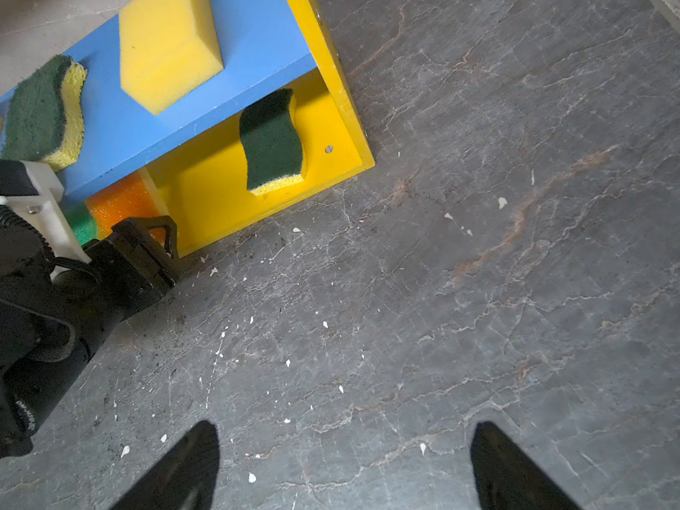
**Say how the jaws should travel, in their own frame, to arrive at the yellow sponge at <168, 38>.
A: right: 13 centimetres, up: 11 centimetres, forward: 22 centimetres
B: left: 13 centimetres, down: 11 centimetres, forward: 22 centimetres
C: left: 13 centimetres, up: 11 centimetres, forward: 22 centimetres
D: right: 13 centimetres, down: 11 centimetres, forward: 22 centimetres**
C

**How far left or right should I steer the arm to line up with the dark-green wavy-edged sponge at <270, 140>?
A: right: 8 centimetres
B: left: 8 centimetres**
B

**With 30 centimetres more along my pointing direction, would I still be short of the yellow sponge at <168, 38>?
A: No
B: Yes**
A

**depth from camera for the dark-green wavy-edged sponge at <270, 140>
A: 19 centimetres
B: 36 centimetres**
B

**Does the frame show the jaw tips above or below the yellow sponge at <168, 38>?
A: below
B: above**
A

